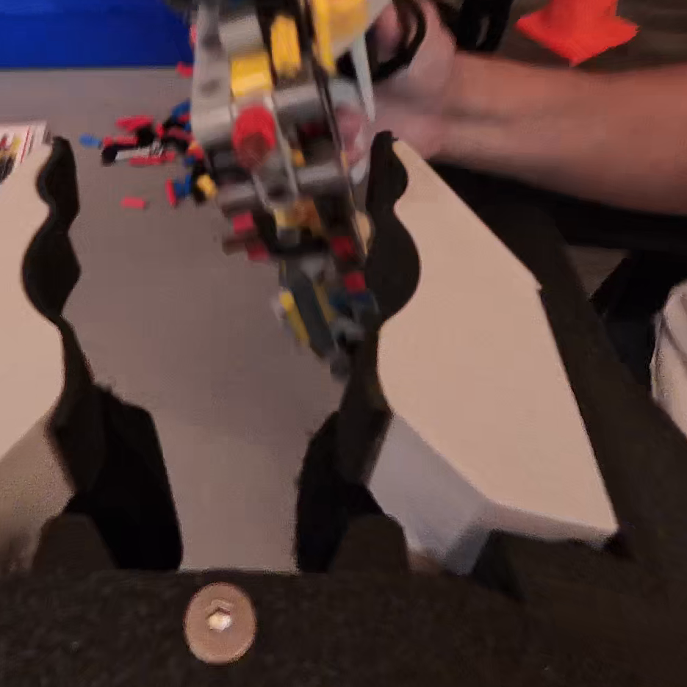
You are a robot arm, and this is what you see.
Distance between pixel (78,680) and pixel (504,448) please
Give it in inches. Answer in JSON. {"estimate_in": 1.9}
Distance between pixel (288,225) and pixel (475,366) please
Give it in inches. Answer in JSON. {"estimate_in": 2.7}
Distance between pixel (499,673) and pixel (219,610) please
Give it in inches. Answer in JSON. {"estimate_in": 0.9}
